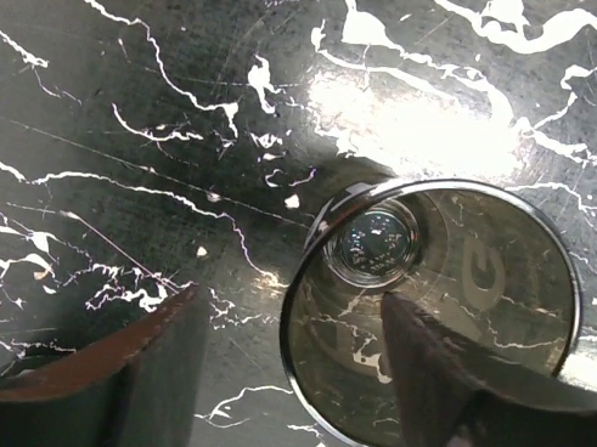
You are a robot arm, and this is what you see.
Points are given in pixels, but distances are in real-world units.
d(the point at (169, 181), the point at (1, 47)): 8.7cm
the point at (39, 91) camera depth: 20.5cm
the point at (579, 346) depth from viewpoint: 24.5cm
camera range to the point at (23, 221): 21.7cm
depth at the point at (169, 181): 21.6cm
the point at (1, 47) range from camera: 20.0cm
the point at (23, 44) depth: 20.0cm
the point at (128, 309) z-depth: 23.0cm
